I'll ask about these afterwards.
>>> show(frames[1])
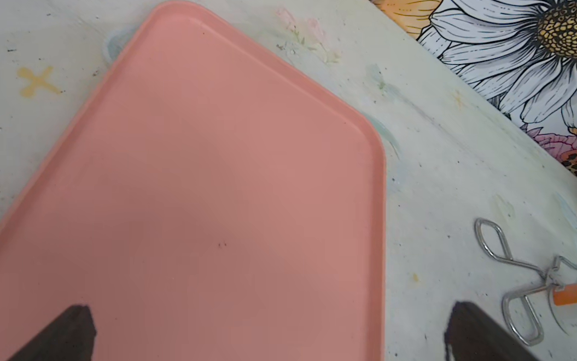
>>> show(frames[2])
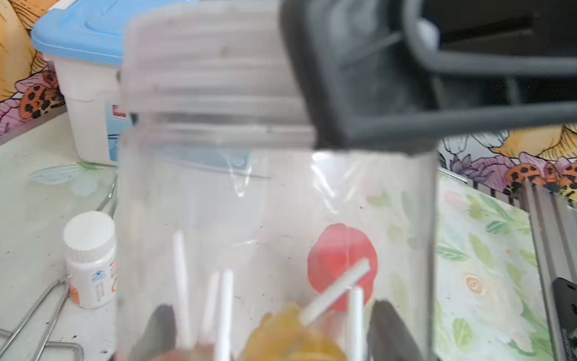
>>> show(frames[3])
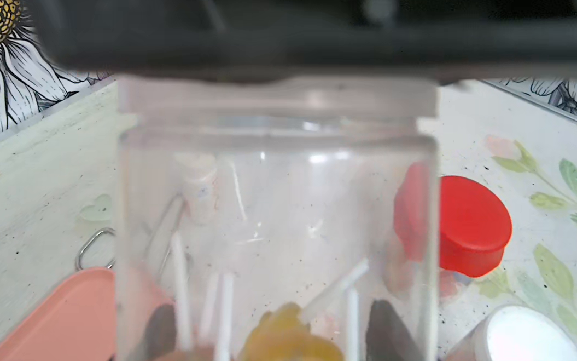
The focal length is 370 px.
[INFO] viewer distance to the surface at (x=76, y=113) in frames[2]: 17.3 in.
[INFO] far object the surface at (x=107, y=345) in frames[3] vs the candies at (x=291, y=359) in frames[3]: The surface at (x=107, y=345) in frames[3].
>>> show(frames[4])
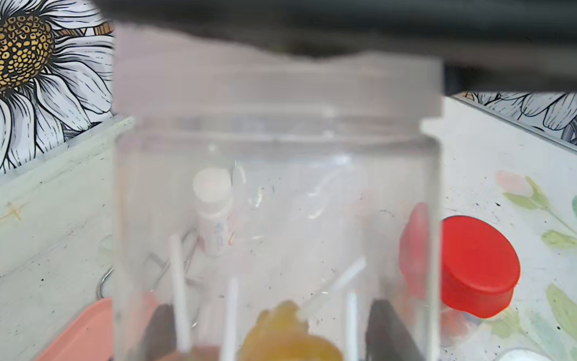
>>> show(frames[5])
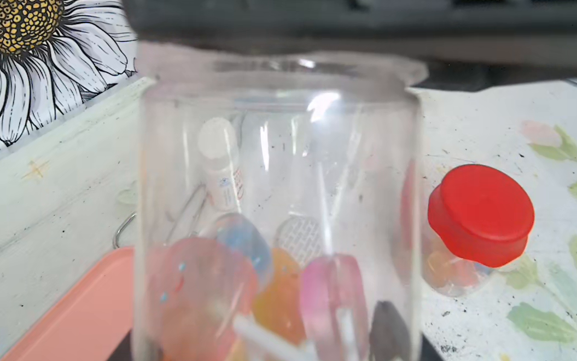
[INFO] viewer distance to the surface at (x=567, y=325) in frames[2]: 18.8 in.
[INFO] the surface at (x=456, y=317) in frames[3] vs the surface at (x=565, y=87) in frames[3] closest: The surface at (x=456, y=317) in frames[3].
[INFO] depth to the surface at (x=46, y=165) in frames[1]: 7.3 in.
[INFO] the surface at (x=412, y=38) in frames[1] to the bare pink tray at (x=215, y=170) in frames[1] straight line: 14.7 in.
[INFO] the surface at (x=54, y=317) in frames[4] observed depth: 14.6 in.
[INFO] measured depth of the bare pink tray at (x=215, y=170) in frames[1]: 9.8 in.
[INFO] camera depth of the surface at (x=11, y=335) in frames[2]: 13.6 in.
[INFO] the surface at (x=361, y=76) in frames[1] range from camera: 15.4 in.
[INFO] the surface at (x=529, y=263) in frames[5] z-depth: 14.7 in.
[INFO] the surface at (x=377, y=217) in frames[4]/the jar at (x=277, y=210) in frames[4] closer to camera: The jar at (x=277, y=210) in frames[4].
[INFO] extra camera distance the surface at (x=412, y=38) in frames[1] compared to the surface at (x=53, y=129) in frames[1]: 11.5 in.
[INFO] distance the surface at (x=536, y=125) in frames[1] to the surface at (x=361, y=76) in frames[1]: 15.5 in.
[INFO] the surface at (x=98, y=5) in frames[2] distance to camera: 17.4 in.
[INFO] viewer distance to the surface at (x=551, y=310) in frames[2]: 19.6 in.
